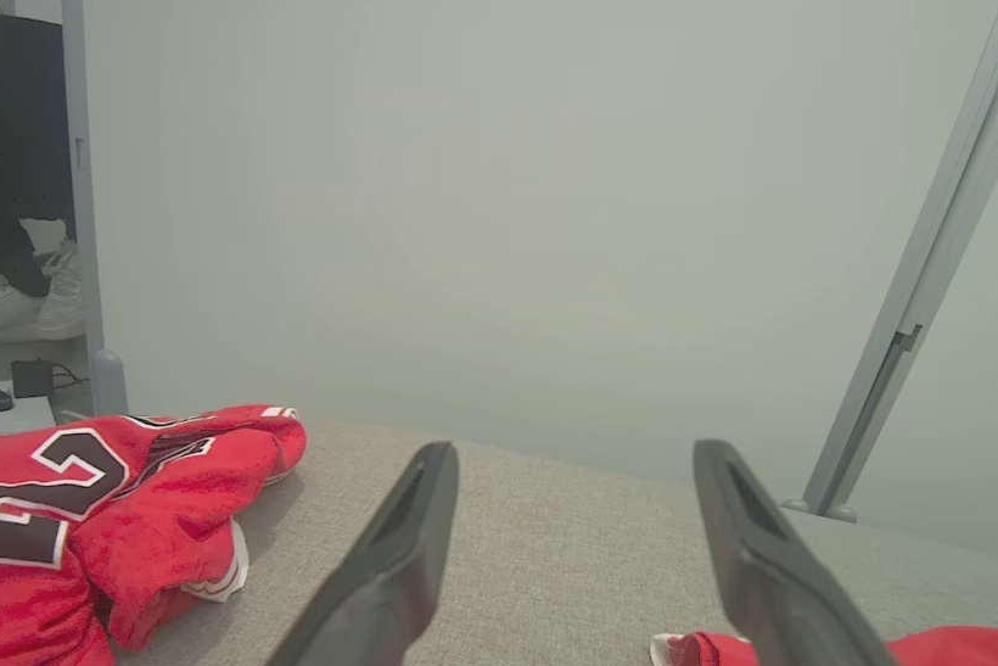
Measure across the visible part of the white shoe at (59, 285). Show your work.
Physical size ≈ 18.9 cm
Opposite edges: (59, 251), (59, 340)
Size in pixels = 340 - 251 = 89 px
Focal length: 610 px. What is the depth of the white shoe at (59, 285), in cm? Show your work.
Distance = focal length · physical size / size in pixels = 610 · 18.9 / 89 = 129.5 cm
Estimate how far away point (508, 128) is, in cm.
65.2
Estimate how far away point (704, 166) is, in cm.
66.2
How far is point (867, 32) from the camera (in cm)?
61.2
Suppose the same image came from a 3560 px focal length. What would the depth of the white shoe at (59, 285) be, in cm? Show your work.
Distance = focal length · physical size / size in pixels = 3560 · 18.9 / 89 = 756.0 cm
